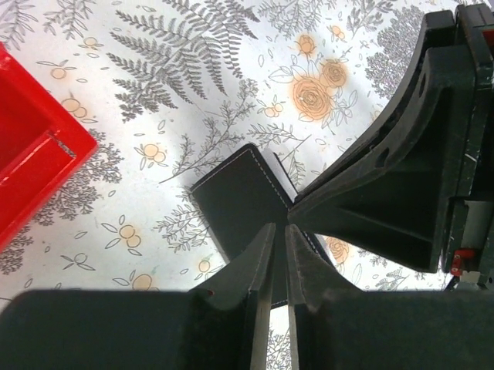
Q1. In a left-to-right scan of the image, is the red tray at pixel (3,184) met after or before the midpoint?
A1. before

Q2. If the red tray at pixel (3,184) is the target, which direction of camera turn would correct the aim, right or left?
A2. left

